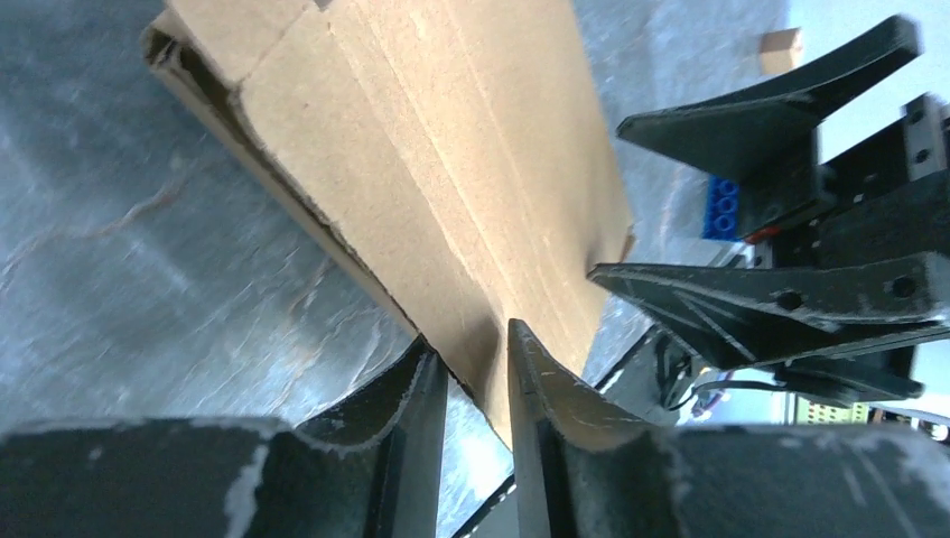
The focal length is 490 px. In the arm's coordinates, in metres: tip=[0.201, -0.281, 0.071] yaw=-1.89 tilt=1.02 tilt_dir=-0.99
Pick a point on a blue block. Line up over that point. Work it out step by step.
Blue block: at (717, 219)
Spot straight below the gripper: (476, 330)
Gap right in the image ≈ 0.354 m
Gap up in the image ≈ 0.019 m
Image right, in the arm's axes = (cos(yaw), sin(yaw)) = (cos(-1.89), sin(-1.89)) = (-0.314, -0.949)
Image up, in the arm's axes = (-sin(yaw), cos(yaw)) = (0.949, -0.314)
Move = gap right * image right + gap up * image up = 0.354 * (-0.314, -0.949) + 0.019 * (0.949, -0.314) = (-0.093, -0.342) m
Target = tip + move = (0.201, -0.281) + (-0.093, -0.342) = (0.108, -0.623) m
Length of the move = sqrt((-0.093)^2 + (-0.342)^2) = 0.354 m
Lined up already (within 0.02 m)? 0.354 >= 0.02, so no
